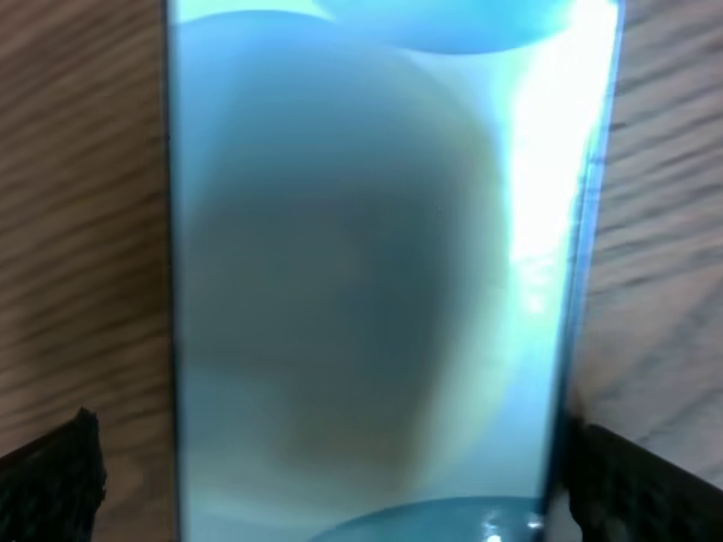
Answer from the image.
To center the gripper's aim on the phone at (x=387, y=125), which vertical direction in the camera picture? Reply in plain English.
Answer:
Needs to go up.
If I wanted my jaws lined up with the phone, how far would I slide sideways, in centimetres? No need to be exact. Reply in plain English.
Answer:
Probably 1 centimeter to the right.
